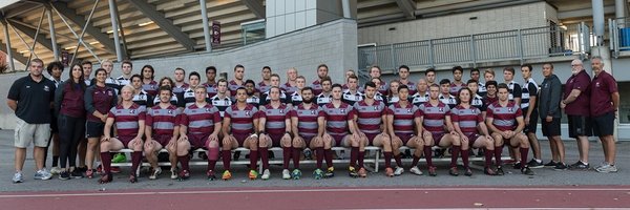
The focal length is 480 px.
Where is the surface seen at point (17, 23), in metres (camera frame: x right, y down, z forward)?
(-18.76, -5.13, 30.16)

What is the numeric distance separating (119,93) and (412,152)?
506cm

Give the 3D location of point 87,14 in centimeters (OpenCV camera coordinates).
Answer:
(-1289, -515, 2714)

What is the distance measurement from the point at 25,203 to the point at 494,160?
660cm

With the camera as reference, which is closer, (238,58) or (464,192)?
(464,192)

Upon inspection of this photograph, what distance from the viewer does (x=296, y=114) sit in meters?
7.27

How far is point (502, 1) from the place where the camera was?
1703 centimetres

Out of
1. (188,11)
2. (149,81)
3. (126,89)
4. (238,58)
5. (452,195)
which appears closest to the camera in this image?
(452,195)

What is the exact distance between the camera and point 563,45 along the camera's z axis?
12.9 m

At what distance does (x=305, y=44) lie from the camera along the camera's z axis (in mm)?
14367

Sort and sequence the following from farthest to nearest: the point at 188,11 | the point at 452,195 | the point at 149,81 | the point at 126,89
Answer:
the point at 188,11, the point at 149,81, the point at 126,89, the point at 452,195

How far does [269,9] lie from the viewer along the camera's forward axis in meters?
16.6

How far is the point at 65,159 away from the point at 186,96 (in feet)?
6.66

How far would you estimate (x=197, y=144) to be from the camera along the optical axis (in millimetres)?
7137

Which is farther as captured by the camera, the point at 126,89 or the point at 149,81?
the point at 149,81

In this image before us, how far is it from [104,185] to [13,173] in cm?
231

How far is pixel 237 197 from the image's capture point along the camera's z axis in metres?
5.59

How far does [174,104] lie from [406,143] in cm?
379

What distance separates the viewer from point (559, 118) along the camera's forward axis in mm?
7730

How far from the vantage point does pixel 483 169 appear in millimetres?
7762

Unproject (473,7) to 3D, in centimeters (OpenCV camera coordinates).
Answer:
(578, -356, 1752)

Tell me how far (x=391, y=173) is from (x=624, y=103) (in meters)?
10.9

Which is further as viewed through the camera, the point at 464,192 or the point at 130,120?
the point at 130,120
